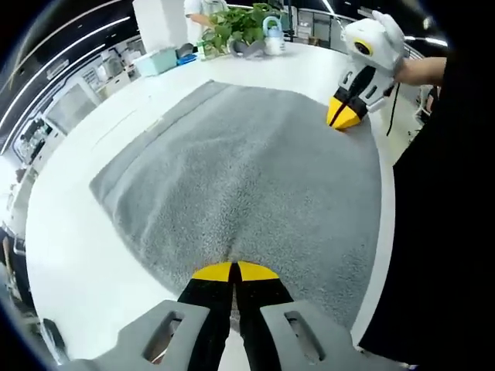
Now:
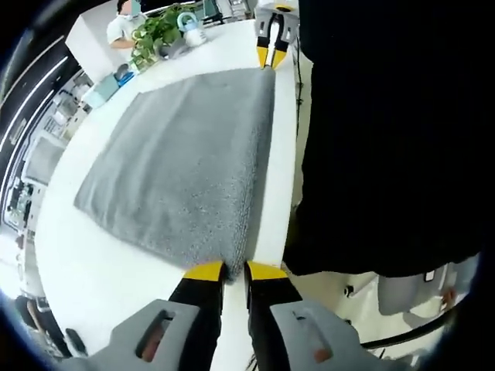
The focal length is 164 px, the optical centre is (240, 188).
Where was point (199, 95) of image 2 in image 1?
[301, 120]
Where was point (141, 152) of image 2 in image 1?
[220, 163]
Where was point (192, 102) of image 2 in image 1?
[294, 125]
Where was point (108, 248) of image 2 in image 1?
[140, 280]
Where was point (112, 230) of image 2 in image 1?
[154, 262]
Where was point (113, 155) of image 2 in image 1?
[166, 144]
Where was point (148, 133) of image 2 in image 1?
[230, 138]
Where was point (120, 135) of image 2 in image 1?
[179, 121]
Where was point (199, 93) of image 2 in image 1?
[301, 117]
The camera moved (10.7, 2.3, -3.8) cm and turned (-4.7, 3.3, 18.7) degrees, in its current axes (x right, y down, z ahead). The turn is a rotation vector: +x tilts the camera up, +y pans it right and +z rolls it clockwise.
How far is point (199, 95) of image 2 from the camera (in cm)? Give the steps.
In image 1: (301, 120)
Lens distortion: too large to triangulate
Estimated depth ≈ 24.2 cm
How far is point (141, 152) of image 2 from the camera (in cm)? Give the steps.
In image 1: (220, 163)
Lens distortion: too large to triangulate
Estimated depth ≈ 20.8 cm
